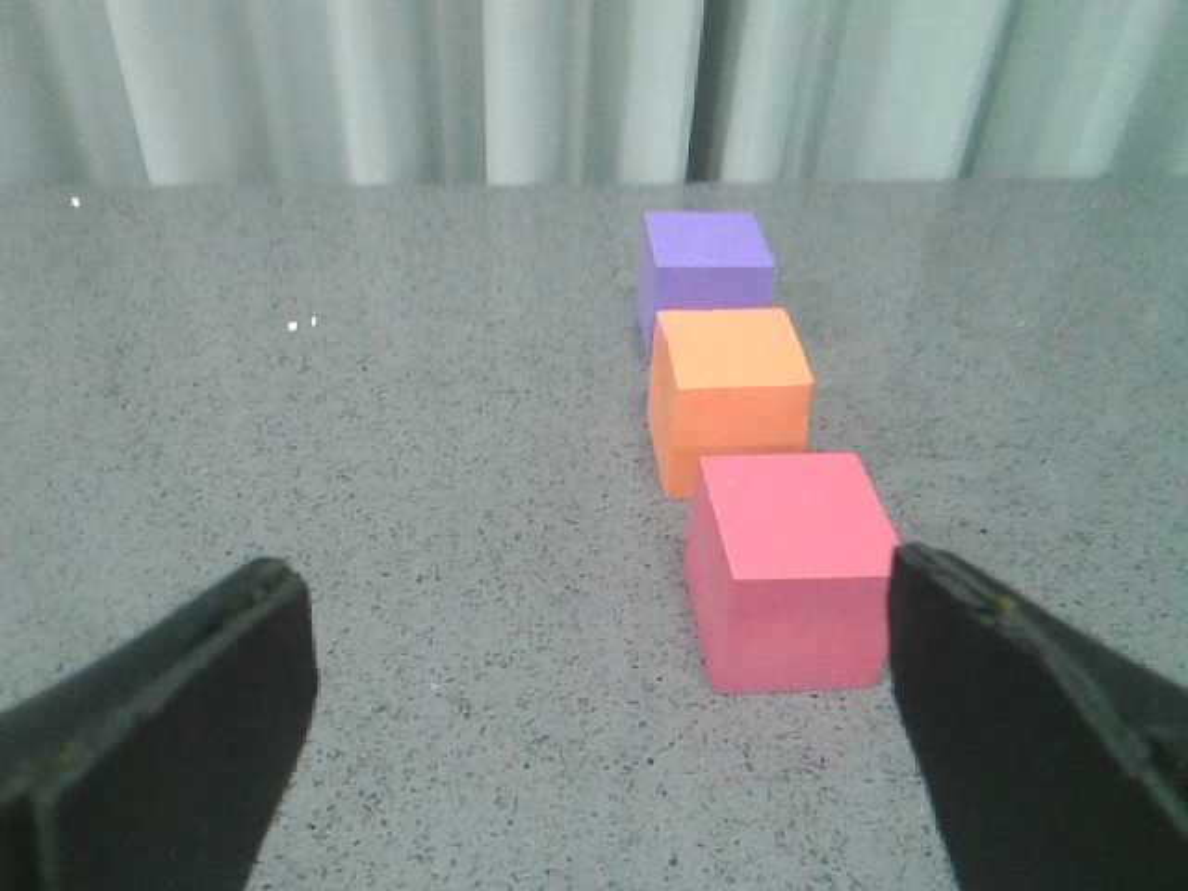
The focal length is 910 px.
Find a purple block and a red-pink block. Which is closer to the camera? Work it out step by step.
Purple block: at (708, 260), depth ≈ 45.9 cm
Red-pink block: at (793, 539), depth ≈ 30.4 cm
Compare the depths: 30.4 < 45.9
Closer to the camera: red-pink block
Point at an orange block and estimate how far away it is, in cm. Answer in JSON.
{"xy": [732, 388], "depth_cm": 37.1}
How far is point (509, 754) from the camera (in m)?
0.305
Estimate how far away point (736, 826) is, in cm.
28.8
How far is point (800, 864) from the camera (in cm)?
27.9
